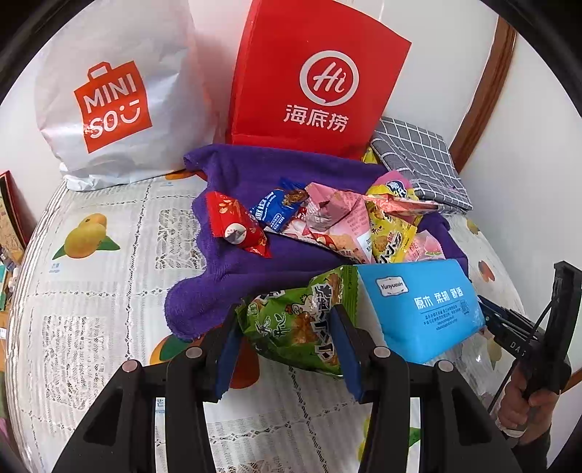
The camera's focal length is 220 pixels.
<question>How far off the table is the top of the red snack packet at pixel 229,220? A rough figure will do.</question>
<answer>Measured up from the table, the highest point of the red snack packet at pixel 229,220 is at 43 millimetres.</answer>
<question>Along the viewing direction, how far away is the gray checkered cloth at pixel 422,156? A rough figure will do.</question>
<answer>The gray checkered cloth at pixel 422,156 has a depth from the camera of 424 millimetres.</answer>
